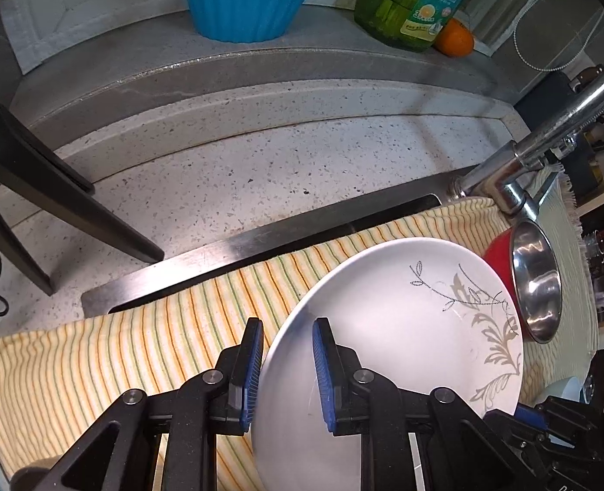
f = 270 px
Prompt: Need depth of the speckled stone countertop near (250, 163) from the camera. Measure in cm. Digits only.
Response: 21.8

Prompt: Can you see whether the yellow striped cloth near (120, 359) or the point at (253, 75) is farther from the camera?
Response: point at (253, 75)

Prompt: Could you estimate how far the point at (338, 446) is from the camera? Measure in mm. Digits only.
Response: 116

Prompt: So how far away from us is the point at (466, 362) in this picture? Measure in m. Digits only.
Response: 0.146

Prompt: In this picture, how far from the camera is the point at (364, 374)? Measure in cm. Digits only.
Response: 7.8

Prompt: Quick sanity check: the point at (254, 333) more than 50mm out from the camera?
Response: Yep.

